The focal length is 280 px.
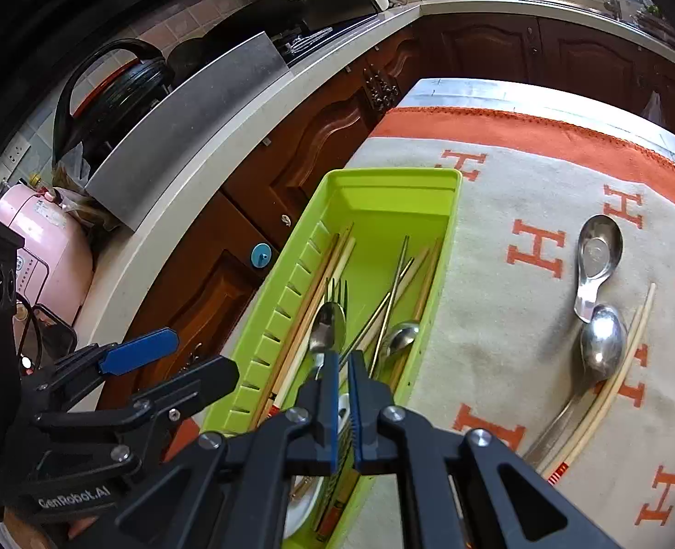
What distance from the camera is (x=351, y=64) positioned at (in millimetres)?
420

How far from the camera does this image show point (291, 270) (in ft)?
0.703

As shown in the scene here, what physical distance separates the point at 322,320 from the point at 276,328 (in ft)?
0.124

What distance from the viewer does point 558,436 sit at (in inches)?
4.15

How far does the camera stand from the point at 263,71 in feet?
1.118

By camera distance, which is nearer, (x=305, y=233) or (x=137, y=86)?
(x=305, y=233)

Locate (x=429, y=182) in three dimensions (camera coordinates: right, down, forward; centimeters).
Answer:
(7.0, -7.1, 20.1)

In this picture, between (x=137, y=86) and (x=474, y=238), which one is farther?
(x=137, y=86)

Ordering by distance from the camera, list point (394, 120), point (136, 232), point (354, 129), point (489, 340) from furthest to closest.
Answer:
point (354, 129) > point (394, 120) > point (136, 232) > point (489, 340)

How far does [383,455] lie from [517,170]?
26.5 cm

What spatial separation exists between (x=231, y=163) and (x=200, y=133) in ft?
0.254

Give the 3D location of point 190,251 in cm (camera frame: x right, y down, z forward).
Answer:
(-18.0, -2.9, 31.1)

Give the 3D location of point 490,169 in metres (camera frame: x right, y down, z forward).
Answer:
(0.147, -0.102, 0.228)

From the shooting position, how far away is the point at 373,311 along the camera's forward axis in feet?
0.668

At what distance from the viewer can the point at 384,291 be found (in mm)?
209

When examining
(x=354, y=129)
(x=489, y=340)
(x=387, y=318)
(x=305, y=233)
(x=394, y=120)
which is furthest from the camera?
(x=354, y=129)

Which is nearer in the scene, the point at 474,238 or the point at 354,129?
the point at 474,238

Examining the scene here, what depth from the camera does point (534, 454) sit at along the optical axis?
0.107m

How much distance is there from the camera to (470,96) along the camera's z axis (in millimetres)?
312

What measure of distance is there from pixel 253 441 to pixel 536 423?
158 millimetres

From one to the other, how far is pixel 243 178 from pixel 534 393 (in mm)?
379

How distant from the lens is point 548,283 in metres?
0.157

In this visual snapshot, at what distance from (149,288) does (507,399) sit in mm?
357
